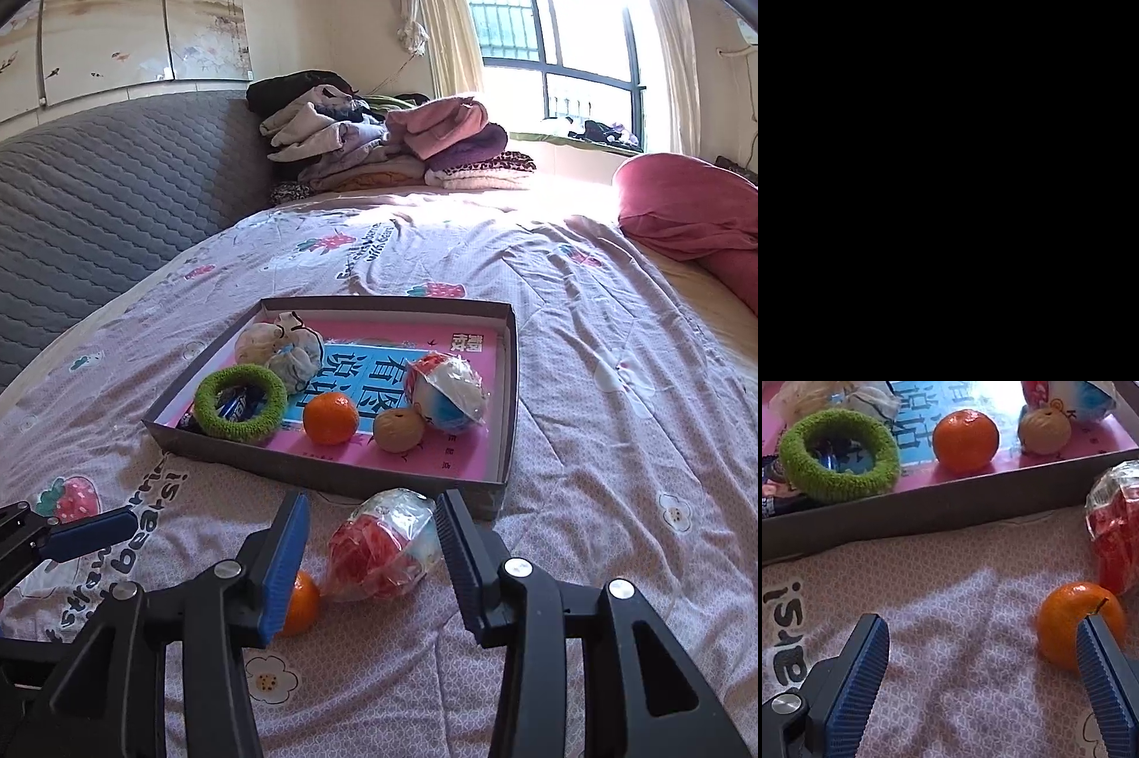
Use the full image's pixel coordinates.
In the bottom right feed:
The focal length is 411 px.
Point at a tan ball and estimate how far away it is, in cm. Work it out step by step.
Location: (1043, 426)
Endpoints: (1020, 439), (1071, 423)
Size in the image = sqrt((1071 - 1020)^2 + (439 - 423)^2) = 53 px
True size ≈ 3.4 cm
Depth = focal length * true size / size in the image = 411 * 3.4 / 53 = 26.4 cm
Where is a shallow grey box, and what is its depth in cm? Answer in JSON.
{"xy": [887, 527], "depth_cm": 21.7}
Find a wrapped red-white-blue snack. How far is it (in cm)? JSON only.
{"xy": [1070, 383], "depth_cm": 24.9}
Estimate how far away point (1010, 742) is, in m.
0.15
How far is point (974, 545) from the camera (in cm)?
21.8
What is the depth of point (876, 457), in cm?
23.3
